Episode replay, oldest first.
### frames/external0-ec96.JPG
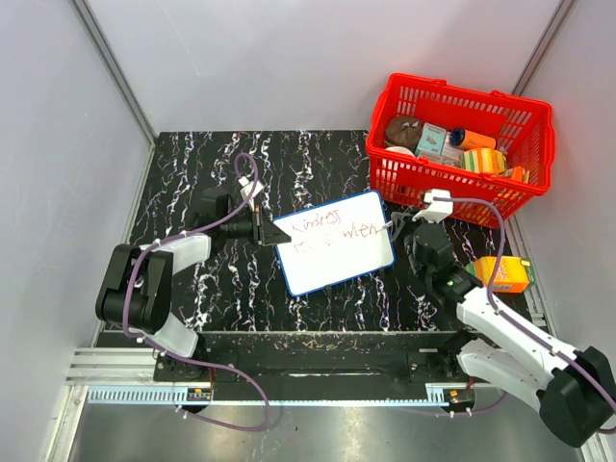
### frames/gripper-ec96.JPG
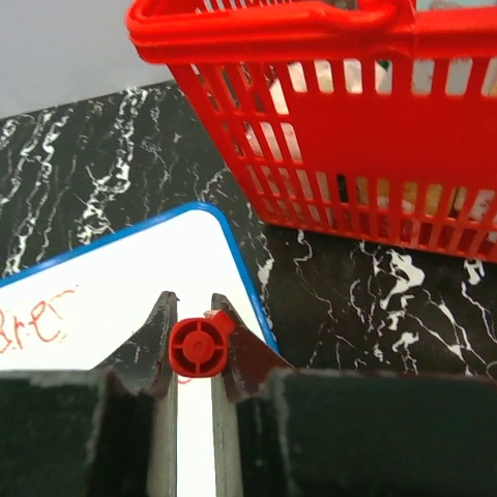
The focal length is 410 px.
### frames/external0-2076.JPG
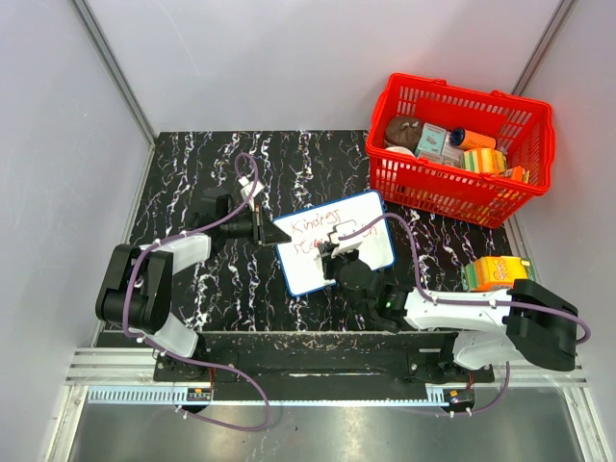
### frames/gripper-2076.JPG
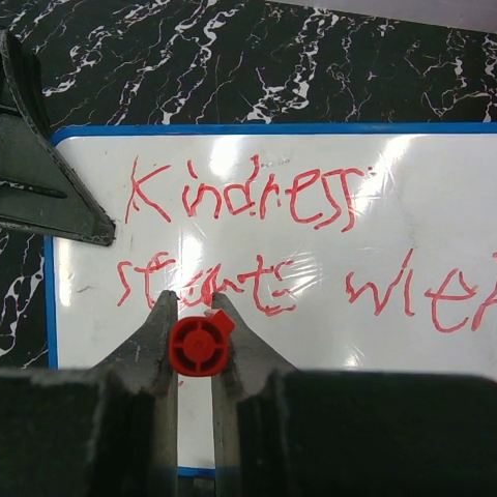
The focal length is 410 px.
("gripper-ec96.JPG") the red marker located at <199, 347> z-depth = 9.4 cm.
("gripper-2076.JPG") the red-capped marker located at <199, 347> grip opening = 1.3 cm.
